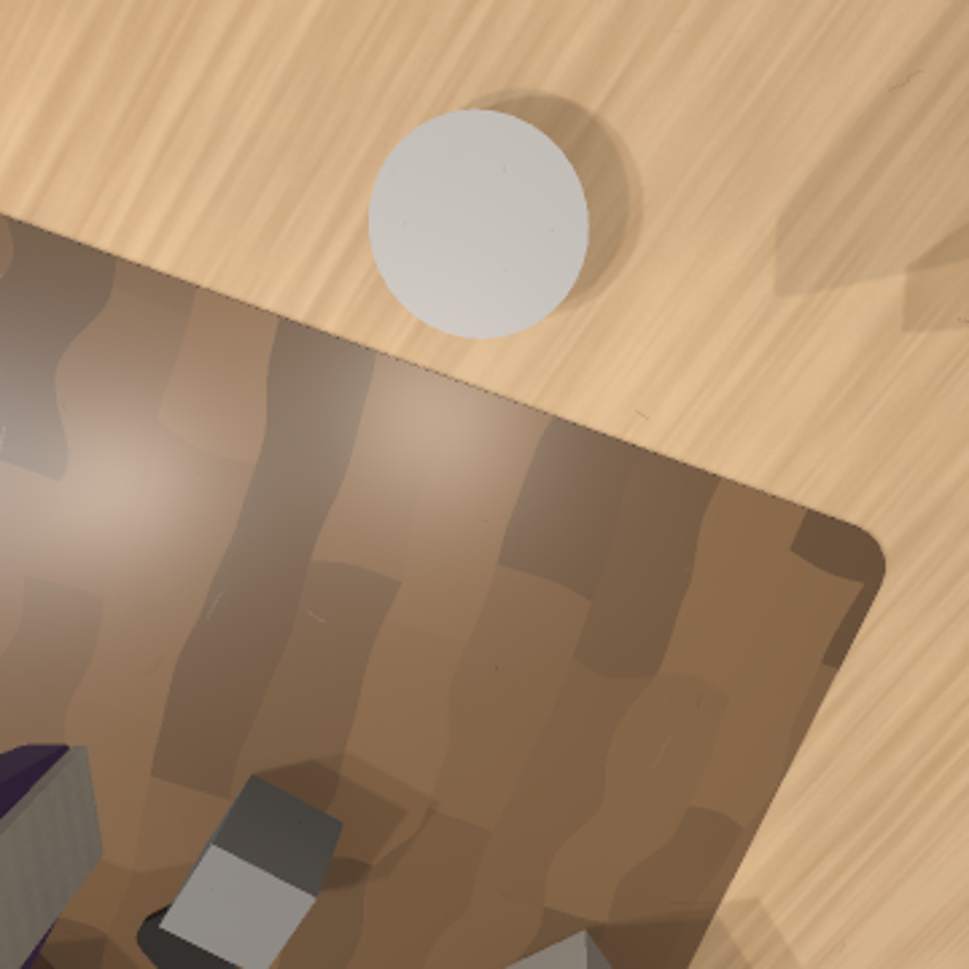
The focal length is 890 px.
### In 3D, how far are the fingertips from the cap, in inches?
5.1

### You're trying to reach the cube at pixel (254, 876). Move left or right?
left

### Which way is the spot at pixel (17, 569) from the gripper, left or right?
left

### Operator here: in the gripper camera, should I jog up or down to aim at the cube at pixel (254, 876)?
down

